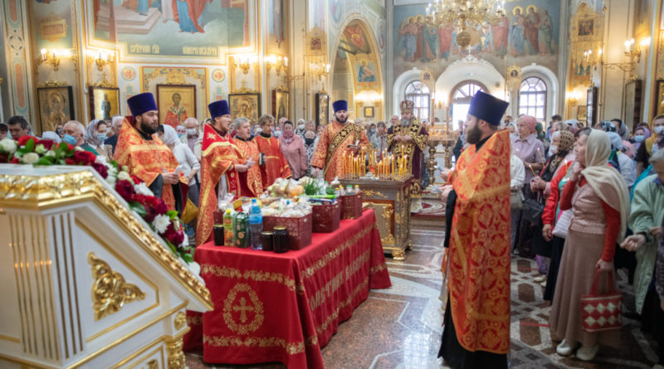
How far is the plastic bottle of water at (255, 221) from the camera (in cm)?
336.9
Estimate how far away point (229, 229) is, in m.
3.443
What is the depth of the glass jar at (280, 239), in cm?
327.1
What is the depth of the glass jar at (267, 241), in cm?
333.6
